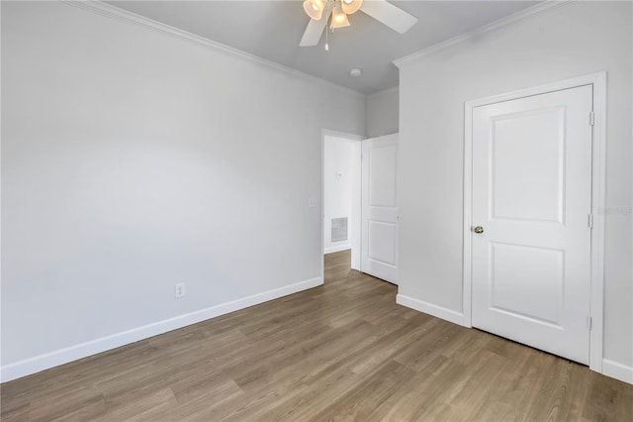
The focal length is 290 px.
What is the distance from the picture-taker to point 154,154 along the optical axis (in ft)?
8.26

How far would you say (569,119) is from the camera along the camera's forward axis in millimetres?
2121

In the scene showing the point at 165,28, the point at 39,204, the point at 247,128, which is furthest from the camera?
the point at 247,128

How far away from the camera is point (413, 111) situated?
3.07m

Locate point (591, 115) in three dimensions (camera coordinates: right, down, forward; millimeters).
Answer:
(1939, -672, 2027)

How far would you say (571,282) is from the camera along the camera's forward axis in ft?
7.06

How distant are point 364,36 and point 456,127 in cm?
121

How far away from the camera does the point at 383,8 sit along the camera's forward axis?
71.1 inches

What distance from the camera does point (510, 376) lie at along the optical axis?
1985 millimetres

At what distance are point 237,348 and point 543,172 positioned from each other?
9.23 ft

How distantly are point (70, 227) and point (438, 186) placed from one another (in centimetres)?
318

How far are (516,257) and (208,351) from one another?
266 cm

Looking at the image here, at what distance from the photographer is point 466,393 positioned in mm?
1828

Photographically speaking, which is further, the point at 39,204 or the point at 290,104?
the point at 290,104

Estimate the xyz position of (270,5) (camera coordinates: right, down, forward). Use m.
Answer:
(-0.36, -1.60, 2.24)

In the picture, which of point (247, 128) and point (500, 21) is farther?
point (247, 128)

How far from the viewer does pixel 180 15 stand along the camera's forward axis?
2367 millimetres

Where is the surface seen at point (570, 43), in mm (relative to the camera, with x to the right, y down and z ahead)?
(1867, -1234, 2119)

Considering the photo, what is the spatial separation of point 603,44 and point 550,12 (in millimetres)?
454

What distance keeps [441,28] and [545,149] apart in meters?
1.34

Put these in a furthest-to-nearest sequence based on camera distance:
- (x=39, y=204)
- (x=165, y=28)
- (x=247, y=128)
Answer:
1. (x=247, y=128)
2. (x=165, y=28)
3. (x=39, y=204)

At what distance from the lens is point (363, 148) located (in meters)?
4.25

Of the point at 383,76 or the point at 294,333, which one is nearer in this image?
the point at 294,333
